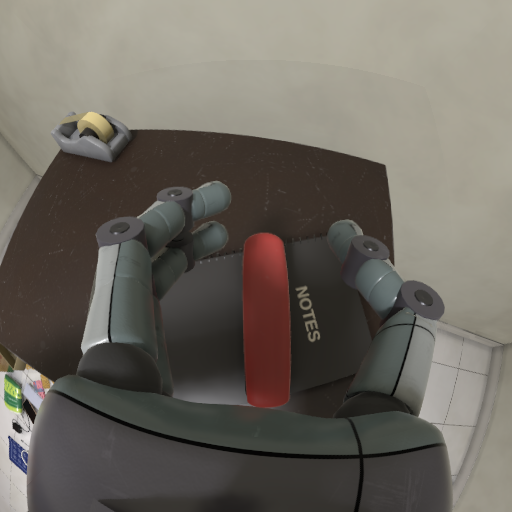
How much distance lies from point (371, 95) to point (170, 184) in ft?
1.043

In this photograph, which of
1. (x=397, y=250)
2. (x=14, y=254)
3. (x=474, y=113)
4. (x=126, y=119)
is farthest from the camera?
(x=397, y=250)

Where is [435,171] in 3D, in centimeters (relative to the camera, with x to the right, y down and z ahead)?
(32.1, -15.1, 34.9)

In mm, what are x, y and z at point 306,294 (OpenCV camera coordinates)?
(50, 38, 244)

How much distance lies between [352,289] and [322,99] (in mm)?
295

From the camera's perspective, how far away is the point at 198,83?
376mm

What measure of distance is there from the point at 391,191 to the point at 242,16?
1.362 ft

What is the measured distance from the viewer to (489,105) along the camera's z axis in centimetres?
19.3

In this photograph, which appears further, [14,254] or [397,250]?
[397,250]

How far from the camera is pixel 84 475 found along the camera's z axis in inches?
0.70

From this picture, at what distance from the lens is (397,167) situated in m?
0.386

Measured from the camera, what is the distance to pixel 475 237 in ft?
1.383

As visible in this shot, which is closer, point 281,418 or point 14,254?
point 281,418

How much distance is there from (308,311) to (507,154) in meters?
0.415

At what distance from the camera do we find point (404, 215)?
1.596 feet

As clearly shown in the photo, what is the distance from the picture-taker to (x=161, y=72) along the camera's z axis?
366mm

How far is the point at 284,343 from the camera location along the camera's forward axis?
0.176 meters

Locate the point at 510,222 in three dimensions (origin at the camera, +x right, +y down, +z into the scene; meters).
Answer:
(0.536, -0.070, 0.327)

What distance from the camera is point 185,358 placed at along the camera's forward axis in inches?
8.59

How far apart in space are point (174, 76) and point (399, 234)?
2.012ft

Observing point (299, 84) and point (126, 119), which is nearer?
point (299, 84)

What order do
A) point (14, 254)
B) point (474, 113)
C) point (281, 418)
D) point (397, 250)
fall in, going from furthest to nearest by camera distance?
point (397, 250), point (14, 254), point (474, 113), point (281, 418)

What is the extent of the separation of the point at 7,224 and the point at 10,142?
0.555 m
